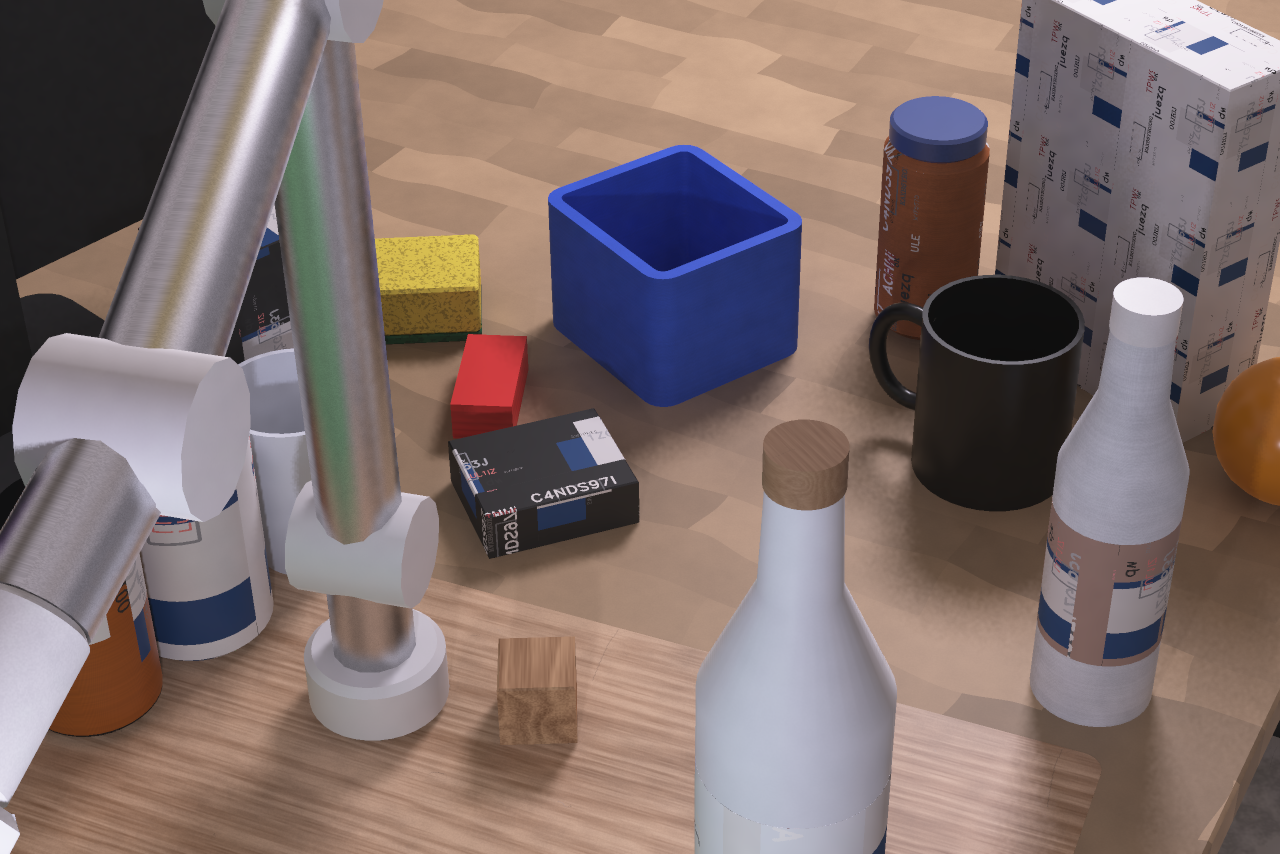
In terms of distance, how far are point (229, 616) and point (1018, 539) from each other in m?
0.419

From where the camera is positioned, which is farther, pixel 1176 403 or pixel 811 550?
pixel 1176 403

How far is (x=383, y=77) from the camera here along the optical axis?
5.366 feet

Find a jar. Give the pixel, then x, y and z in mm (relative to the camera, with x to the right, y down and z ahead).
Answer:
(930, 201), at (168, -130, 1293)

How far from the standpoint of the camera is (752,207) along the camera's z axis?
133.0 cm

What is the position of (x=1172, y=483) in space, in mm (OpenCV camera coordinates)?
(240, 25, 1011)

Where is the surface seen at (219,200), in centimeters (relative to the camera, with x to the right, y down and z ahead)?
(-14.3, -7.7, 76.1)

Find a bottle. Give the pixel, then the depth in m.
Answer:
(1114,523), 1.015 m

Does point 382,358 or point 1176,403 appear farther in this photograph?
point 1176,403

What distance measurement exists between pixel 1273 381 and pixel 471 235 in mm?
491

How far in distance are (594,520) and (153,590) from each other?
9.49 inches

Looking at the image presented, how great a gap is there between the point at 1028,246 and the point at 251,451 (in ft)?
1.578

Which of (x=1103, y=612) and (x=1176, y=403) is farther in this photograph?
(x=1176, y=403)

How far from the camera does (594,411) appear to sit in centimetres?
125.3

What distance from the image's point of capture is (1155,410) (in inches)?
39.20

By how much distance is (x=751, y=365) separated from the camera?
1329 mm

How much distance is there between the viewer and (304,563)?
1035mm

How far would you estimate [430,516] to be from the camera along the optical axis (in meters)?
1.054

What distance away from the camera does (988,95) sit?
160.4 cm
